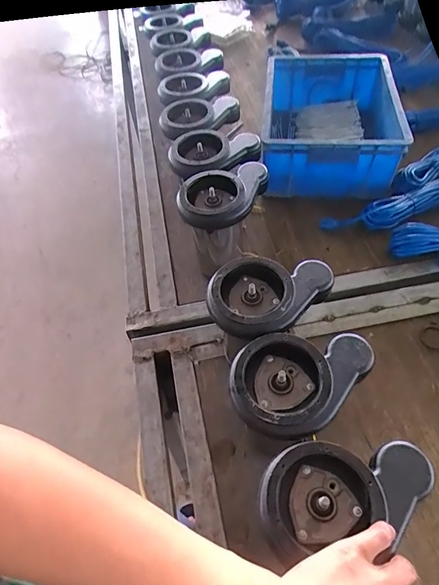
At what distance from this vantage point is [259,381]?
0.460 meters

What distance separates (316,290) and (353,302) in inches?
9.34

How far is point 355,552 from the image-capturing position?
11.52 inches

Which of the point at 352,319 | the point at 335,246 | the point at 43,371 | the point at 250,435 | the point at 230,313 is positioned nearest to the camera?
the point at 230,313

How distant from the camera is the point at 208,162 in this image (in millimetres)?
704

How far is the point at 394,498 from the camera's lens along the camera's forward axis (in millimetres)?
364

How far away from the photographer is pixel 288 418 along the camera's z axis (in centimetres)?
41.1

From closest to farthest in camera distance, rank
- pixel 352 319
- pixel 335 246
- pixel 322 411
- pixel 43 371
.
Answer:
pixel 322 411 < pixel 352 319 < pixel 335 246 < pixel 43 371

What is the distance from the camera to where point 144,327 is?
2.323 feet

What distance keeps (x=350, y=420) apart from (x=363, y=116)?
87.5 centimetres

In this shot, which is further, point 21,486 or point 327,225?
point 327,225

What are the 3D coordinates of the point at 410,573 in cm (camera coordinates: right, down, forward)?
(14.9, 22.0, 30.1)

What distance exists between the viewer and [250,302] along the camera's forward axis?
52.8cm

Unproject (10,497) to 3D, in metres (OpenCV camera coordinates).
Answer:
(-0.119, 0.117, 0.219)

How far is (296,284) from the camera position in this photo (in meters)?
0.518

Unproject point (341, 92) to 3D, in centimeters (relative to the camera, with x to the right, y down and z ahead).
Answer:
(35.6, -58.3, 112.0)

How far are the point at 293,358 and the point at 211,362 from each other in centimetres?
21.3

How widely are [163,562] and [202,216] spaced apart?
478mm

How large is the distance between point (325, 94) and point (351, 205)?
438 millimetres

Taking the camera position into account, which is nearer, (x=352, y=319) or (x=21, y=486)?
(x=21, y=486)

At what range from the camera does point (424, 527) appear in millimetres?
500

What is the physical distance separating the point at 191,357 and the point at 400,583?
434 millimetres
